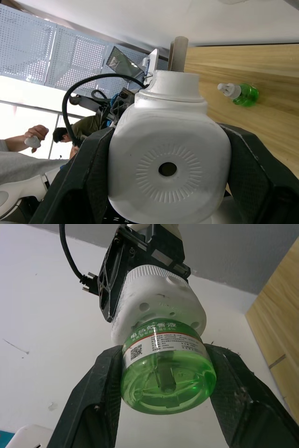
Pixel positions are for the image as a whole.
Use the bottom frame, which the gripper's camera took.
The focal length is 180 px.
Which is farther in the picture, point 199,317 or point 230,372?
point 199,317

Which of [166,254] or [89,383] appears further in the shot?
[166,254]

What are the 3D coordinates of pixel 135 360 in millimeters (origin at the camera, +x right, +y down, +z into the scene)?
(-5, 11, 74)

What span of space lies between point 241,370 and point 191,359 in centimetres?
1.8

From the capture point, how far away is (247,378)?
0.07m

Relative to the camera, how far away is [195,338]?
0.08 metres

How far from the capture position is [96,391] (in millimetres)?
61

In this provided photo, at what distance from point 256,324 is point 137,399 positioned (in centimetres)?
48.0

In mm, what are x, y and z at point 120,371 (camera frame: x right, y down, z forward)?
(-11, 15, 74)

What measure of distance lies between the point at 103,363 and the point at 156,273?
0.194 ft

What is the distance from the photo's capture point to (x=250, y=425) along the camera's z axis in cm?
6.3

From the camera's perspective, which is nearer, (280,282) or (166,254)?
(166,254)

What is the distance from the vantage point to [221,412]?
0.07 meters

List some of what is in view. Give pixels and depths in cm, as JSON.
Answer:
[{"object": "green liquid bottle", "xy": [163, 368], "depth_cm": 7.4}]

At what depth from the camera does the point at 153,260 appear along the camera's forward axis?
137mm

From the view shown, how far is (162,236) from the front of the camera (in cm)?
13.4

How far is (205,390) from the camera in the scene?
8.2 cm

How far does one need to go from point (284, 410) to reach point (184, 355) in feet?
0.12
